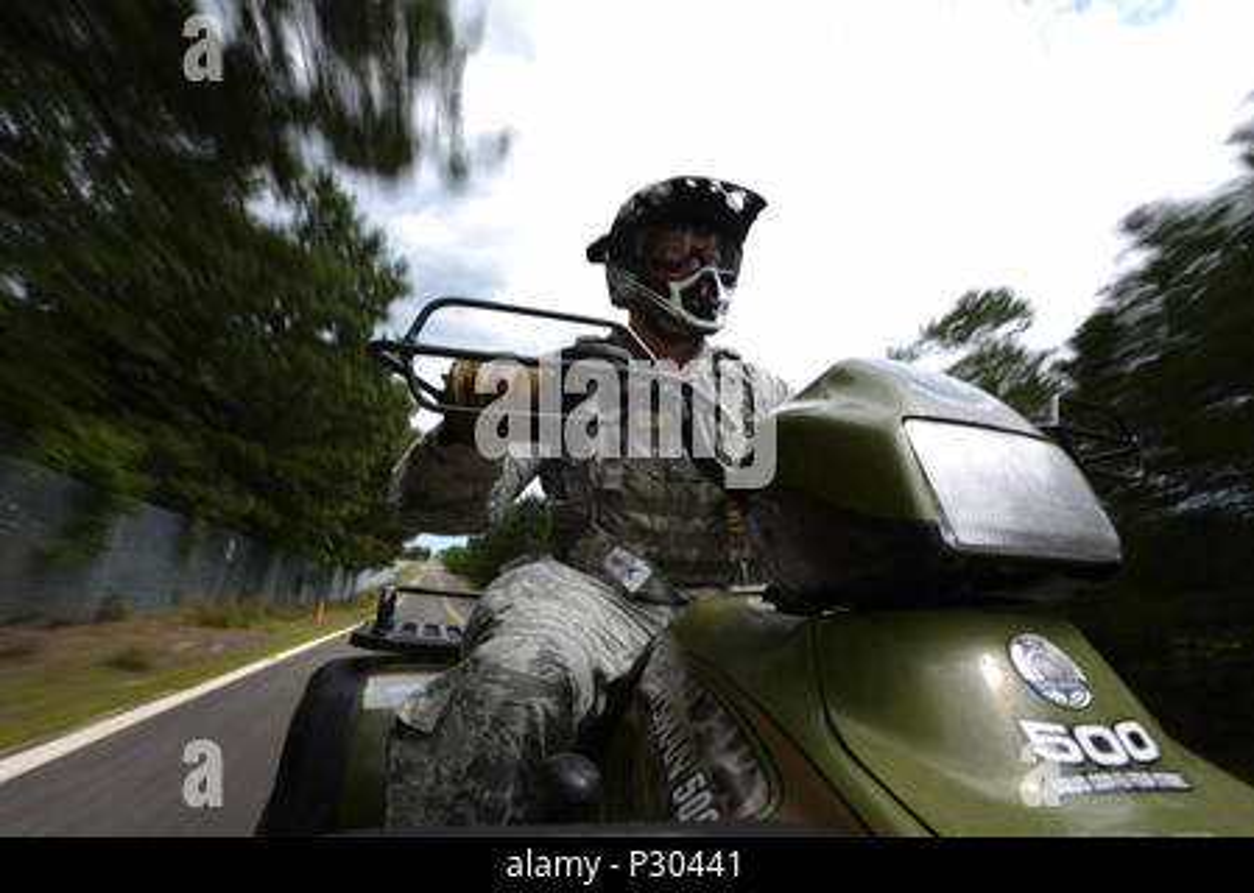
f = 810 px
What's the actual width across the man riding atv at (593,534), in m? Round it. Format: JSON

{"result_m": 0.6}

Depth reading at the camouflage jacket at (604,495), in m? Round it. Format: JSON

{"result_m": 1.6}

